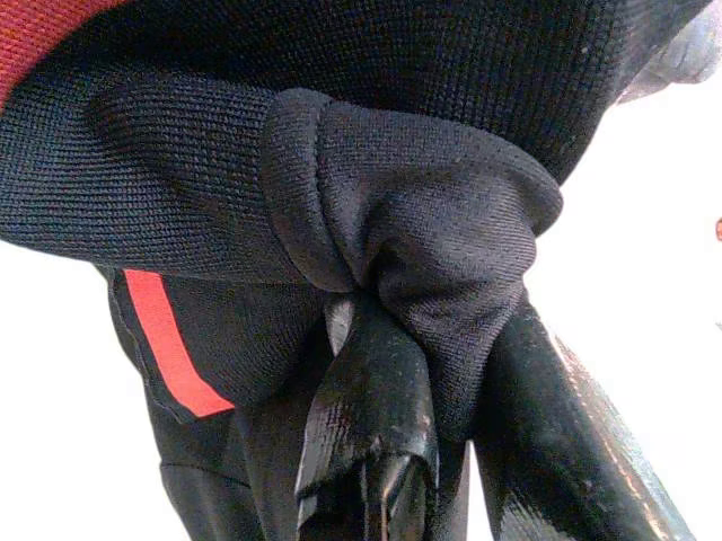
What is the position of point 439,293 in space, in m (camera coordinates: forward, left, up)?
(0.063, -0.011, -0.004)

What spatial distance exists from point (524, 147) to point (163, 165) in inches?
2.23

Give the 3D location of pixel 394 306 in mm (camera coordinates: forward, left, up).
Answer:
(69, -5, -6)

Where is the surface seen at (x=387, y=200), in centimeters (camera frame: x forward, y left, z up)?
(6.5, -0.4, 0.9)

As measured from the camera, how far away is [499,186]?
6.4 cm

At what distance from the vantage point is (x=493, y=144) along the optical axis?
6.5cm

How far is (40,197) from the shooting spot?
3.15 inches

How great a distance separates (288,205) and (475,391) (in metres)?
0.038

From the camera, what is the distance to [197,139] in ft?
0.230

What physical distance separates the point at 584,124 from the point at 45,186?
0.088 metres

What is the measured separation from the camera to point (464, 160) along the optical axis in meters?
0.064

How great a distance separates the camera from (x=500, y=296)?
0.064 m

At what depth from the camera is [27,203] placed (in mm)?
80

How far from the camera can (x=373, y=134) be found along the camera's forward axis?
6.6cm

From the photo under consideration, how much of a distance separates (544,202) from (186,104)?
0.184ft

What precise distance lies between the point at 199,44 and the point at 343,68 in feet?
0.084

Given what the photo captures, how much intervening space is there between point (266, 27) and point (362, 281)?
0.141 feet

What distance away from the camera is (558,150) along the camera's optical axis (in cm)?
6.9
